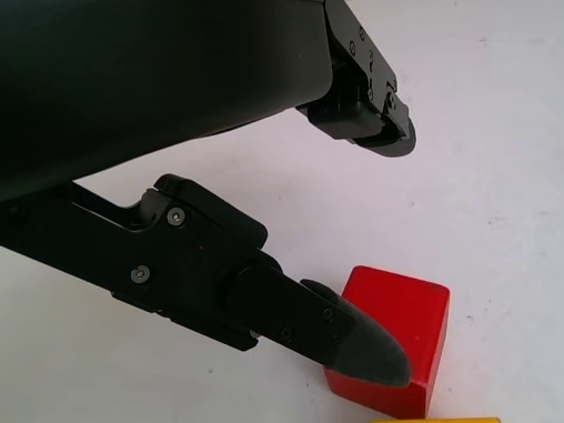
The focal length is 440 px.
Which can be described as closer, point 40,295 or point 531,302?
point 531,302

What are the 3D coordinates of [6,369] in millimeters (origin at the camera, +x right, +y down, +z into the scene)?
(-173, 98, 280)

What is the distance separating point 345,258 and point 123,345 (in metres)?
0.145

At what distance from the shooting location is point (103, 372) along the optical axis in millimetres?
262

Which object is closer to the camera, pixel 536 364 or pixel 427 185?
pixel 536 364

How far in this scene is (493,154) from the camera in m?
0.297

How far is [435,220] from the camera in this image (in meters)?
0.273

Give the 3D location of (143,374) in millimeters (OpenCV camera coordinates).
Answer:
(-79, 93, 255)

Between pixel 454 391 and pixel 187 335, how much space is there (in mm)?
151

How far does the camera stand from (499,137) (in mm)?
306

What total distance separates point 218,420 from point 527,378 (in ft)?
0.497

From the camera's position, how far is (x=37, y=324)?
0.296 m

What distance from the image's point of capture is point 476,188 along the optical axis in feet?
0.924

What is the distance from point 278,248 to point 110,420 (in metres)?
0.135

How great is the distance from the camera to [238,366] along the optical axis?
24.5cm

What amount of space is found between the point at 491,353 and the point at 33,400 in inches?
10.05

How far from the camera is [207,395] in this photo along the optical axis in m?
0.238

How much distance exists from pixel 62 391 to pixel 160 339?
0.062 metres

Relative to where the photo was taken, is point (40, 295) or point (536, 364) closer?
point (536, 364)

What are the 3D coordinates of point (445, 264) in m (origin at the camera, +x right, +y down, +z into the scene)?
(0.095, 0.031, 0.250)

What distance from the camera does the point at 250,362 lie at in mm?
245
